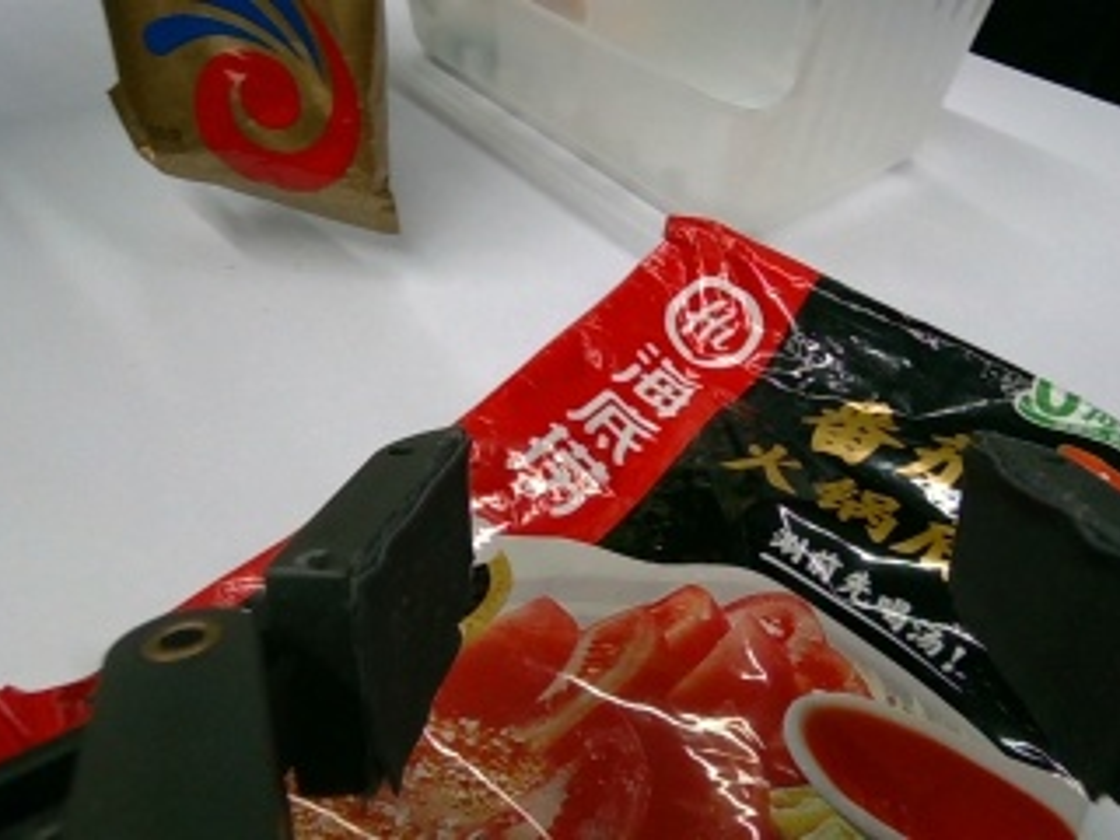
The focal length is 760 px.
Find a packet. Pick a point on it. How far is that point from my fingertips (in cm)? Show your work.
Where the fingertips would meet: at (699, 464), depth: about 11.2 cm
Packet: at (250, 92), depth: about 21.6 cm
Forward = object depth - fingertip depth = 21.6 - 11.2 = 10.4 cm
Right of the fingertips: about -12.0 cm
Down from the fingertips: about -10.0 cm
Distance = sqrt(forward^2 + right^2 + down^2) = sqrt(10.4^2 + (-12.0)^2 + (-10.0)^2) = 18.8 cm
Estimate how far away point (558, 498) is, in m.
0.159
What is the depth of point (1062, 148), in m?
0.349
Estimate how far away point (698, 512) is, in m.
0.155
